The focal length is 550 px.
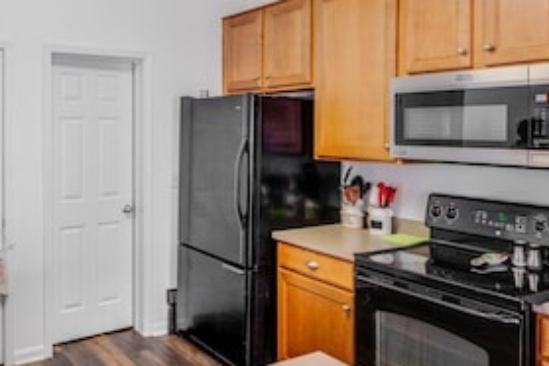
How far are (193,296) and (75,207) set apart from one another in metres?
0.97

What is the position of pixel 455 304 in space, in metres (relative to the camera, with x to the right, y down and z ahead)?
(0.64, 0.44, 2.33)

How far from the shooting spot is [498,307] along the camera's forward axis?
87.4 inches

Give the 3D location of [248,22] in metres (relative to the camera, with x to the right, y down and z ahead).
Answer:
(-0.19, -1.07, 3.63)

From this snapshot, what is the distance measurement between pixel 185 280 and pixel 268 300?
2.39ft

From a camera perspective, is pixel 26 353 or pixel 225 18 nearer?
pixel 26 353

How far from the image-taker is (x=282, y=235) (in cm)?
314

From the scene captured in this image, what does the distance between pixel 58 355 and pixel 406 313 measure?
6.94 feet

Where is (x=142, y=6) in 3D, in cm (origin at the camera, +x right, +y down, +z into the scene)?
(-88, -118, 348)

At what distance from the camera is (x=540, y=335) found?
2.17 meters

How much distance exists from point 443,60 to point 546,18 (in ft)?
1.40

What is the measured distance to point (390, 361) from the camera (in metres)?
2.58

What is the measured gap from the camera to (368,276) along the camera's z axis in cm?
263

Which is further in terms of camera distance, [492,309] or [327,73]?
[327,73]

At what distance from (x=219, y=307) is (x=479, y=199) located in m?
1.53

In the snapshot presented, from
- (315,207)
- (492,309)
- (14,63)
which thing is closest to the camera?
(492,309)

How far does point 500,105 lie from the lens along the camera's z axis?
244 centimetres

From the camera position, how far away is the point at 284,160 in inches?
128

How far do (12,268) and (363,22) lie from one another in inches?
94.4

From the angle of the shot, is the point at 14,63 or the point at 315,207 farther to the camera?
the point at 315,207

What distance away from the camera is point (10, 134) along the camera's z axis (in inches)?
116

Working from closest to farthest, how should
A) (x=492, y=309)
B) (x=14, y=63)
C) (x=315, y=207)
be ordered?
1. (x=492, y=309)
2. (x=14, y=63)
3. (x=315, y=207)

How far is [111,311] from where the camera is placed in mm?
3718
